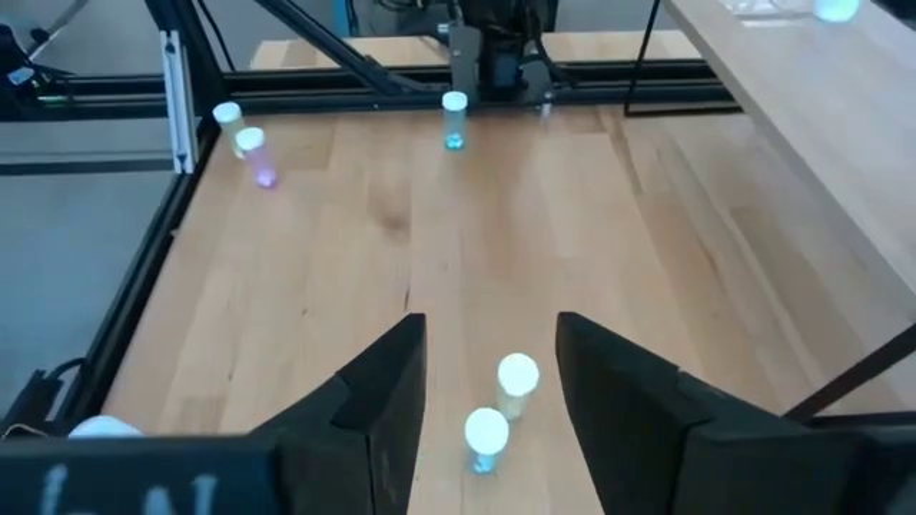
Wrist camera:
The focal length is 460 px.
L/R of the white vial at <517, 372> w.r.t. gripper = right
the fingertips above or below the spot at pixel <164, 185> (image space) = below
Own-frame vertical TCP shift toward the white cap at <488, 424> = down
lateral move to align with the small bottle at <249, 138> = left: 0.224 metres
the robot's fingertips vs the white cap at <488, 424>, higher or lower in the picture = higher
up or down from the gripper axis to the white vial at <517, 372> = down
